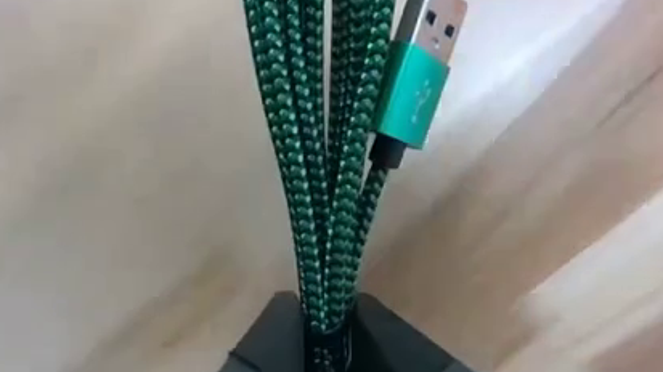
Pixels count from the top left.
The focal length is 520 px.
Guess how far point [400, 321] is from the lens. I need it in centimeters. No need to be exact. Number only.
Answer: 9
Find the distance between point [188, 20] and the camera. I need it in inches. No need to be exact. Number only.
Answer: 5
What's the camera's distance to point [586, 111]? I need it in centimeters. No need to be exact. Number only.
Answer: 15
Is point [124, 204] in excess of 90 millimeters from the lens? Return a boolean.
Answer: true
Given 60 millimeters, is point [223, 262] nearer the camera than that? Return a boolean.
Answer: false
